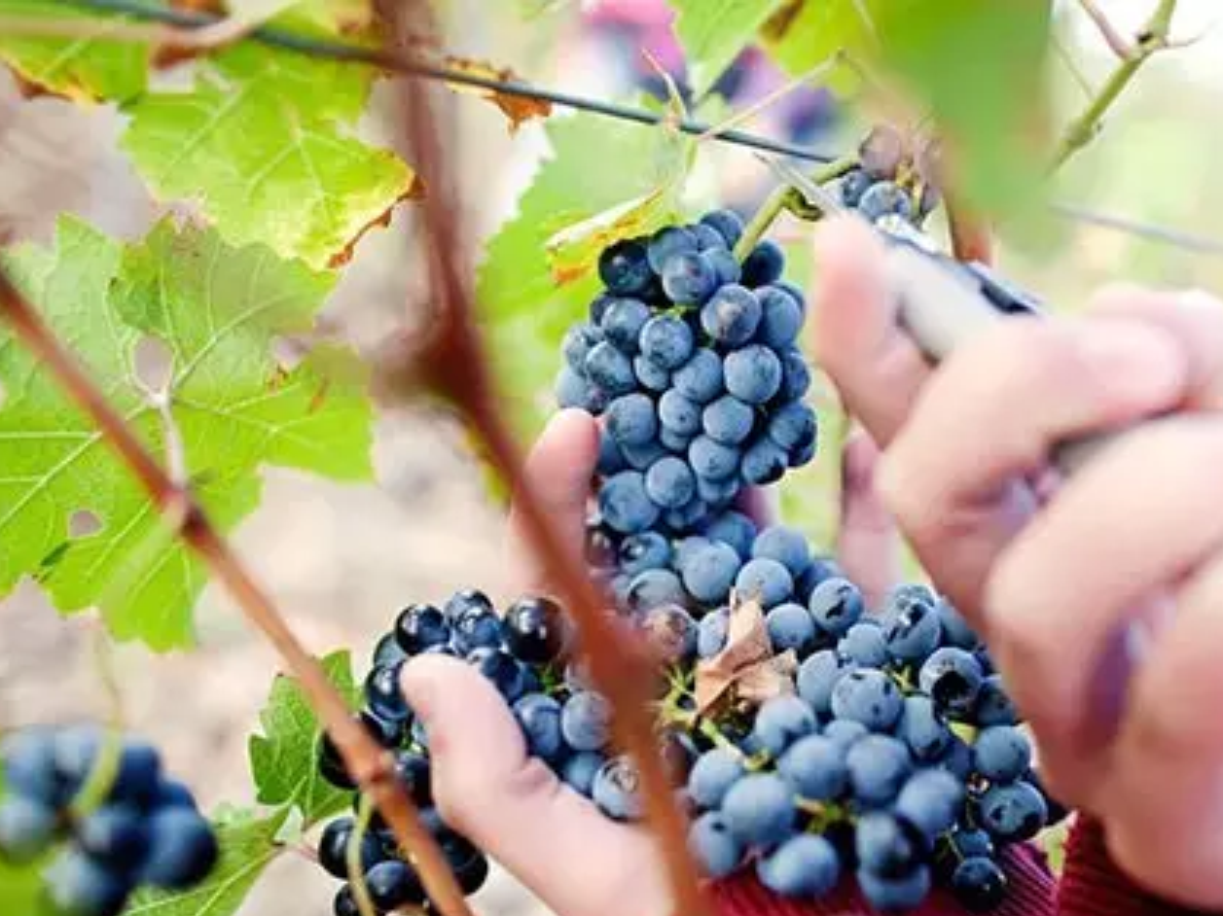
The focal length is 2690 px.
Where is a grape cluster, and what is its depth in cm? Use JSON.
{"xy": [690, 374], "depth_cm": 64.6}
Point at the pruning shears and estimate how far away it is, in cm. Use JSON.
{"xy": [985, 301], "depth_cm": 54.8}
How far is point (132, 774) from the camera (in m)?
0.548
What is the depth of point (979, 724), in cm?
61.2
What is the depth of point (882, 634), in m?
0.611
